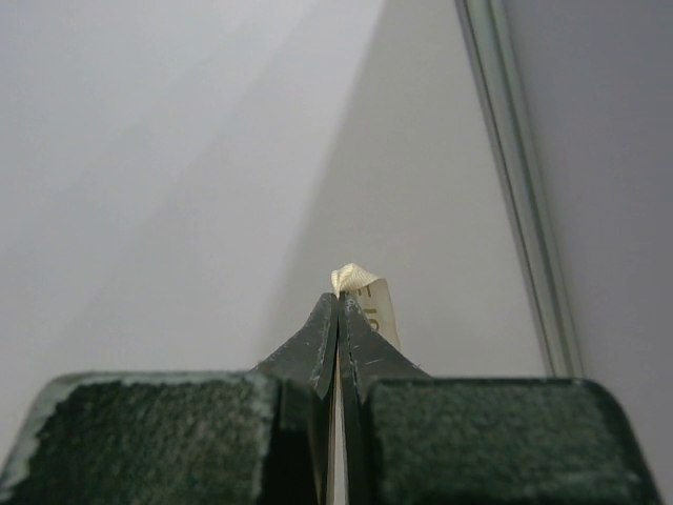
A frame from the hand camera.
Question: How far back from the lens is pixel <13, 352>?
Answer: 41.9 centimetres

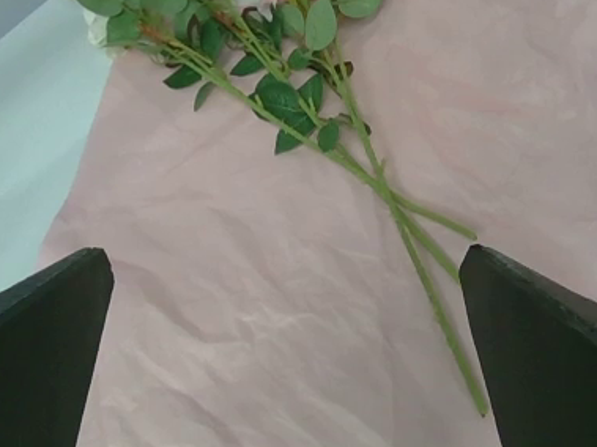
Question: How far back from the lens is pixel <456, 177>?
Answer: 43.8 centimetres

